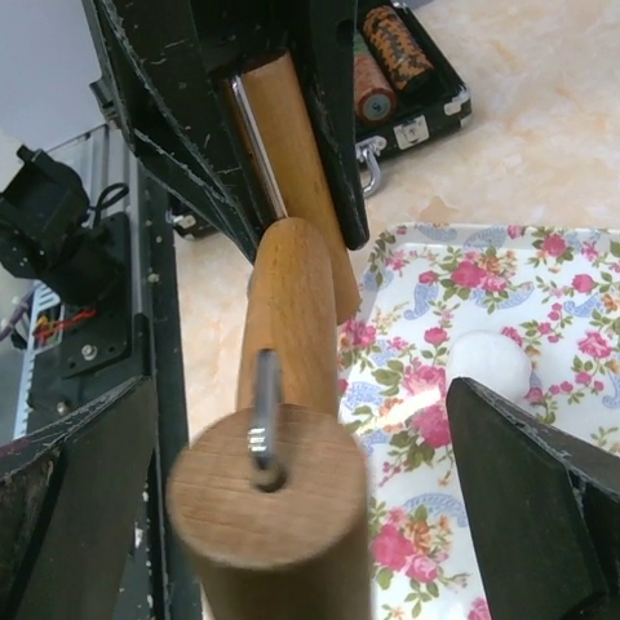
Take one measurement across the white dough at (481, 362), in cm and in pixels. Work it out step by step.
Actual span: about 5.1 cm
Edges: (449, 356), (531, 373)
Apparent span = sqrt((531 - 449)^2 + (373 - 356)^2) = 84 px
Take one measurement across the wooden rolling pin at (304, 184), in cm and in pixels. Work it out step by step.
Actual span: about 10.1 cm
Edges: (264, 64), (349, 318)
Apparent span = sqrt((349 - 264)^2 + (318 - 64)^2) = 268 px
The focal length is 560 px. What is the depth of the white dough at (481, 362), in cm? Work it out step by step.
Depth = focal length * actual span / apparent span = 560 * 5.1 / 84 = 34.0 cm
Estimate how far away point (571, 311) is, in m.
0.38
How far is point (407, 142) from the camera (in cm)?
50.3
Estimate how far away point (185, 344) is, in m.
0.48
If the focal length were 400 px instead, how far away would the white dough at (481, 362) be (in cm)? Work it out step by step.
Depth = focal length * actual span / apparent span = 400 * 5.1 / 84 = 24.3 cm
